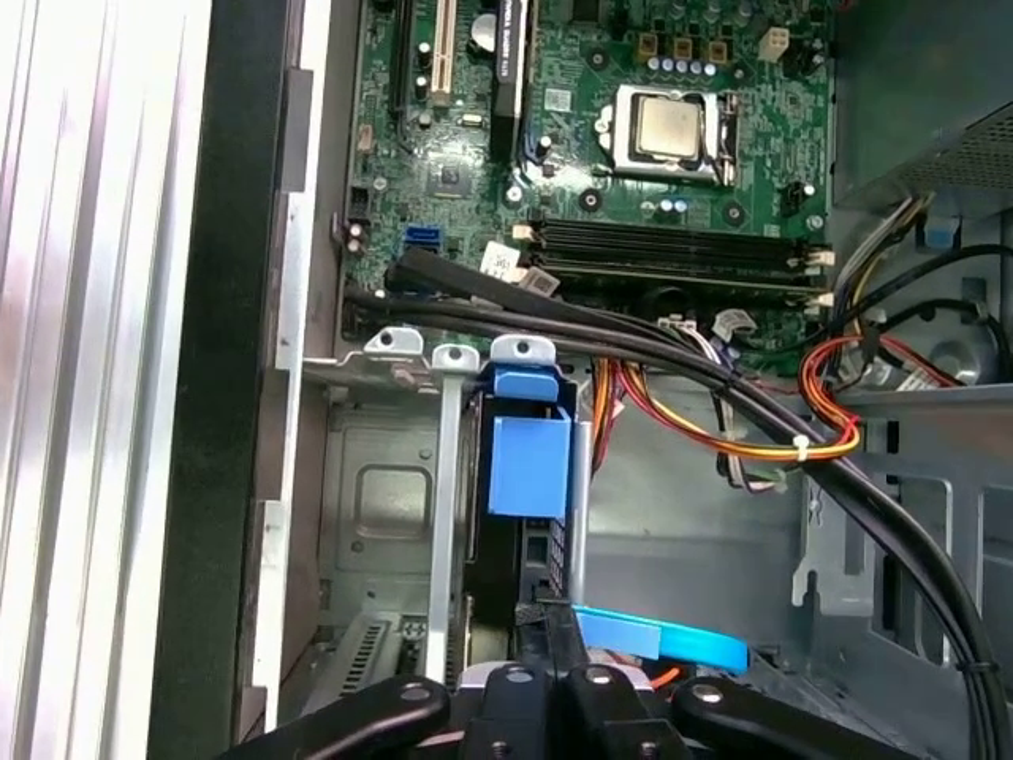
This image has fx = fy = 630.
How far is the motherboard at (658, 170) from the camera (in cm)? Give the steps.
Actual size ≈ 24.5 cm
Edge pixels: (352, 161), (827, 175)
Size in the image = √((827 - 352)² + (175 - 161)²) = 475 px
Distance from the camera = focal length × actual size / size in the image = 630 × 24.5 / 475 = 32.5 cm
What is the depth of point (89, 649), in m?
0.30
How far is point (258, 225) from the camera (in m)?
0.15
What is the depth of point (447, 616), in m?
0.16
